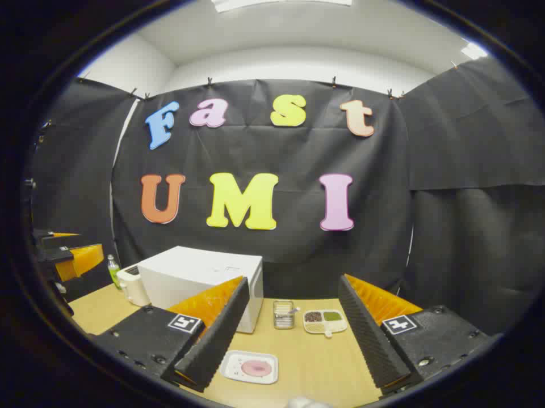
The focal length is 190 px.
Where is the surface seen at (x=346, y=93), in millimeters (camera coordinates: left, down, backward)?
(-412, -750, -822)

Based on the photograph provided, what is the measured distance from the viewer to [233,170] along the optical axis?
89.1cm

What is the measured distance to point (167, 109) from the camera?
0.831 metres

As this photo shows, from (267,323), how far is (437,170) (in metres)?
1.015

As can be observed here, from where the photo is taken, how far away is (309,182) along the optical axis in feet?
2.791

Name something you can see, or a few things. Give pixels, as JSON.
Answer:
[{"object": "worktop", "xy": [316, 362]}, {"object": "food tray", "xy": [249, 367]}]

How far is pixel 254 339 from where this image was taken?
42.7 cm

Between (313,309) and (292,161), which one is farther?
(292,161)

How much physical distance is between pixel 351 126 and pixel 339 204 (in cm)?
48.4

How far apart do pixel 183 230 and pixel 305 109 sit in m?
0.974

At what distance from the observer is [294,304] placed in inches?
26.65

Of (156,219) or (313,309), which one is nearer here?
(313,309)

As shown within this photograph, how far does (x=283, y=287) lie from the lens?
0.845 metres

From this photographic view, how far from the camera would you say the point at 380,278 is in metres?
0.771

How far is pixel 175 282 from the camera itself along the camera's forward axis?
45.7 centimetres

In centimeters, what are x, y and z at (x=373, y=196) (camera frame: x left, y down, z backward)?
(-49.4, -4.3, -79.5)

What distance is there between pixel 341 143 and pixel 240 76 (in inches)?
33.12

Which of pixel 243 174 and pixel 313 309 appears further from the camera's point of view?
pixel 243 174
